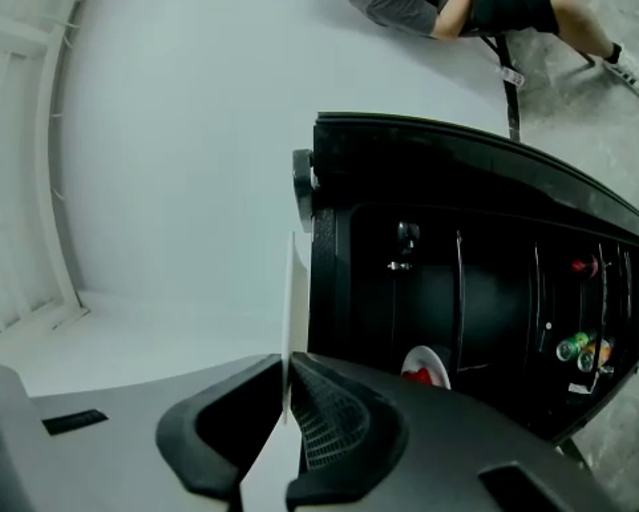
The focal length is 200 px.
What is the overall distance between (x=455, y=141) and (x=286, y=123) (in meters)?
0.702

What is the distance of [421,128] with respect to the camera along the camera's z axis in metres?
0.129

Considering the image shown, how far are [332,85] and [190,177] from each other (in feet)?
2.208

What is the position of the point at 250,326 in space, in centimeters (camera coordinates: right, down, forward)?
(-32.9, 34.4, 90.2)

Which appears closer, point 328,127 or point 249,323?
point 328,127

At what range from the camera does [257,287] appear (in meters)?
0.847

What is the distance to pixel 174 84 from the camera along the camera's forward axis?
0.570m

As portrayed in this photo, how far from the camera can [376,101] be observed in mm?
639

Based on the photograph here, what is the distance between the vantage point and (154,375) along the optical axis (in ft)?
2.056

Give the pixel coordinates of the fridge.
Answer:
(465, 291)

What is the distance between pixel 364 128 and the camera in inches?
5.09

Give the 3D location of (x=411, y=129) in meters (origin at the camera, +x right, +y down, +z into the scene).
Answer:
(0.070, -0.092, 0.130)

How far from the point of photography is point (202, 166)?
694 mm

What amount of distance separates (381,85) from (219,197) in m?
0.773

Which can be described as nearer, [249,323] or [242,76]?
[242,76]

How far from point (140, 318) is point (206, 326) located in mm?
500

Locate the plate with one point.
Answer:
[290, 297]

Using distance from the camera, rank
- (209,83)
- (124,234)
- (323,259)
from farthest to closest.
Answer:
(124,234) → (209,83) → (323,259)

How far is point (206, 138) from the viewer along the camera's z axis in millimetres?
661
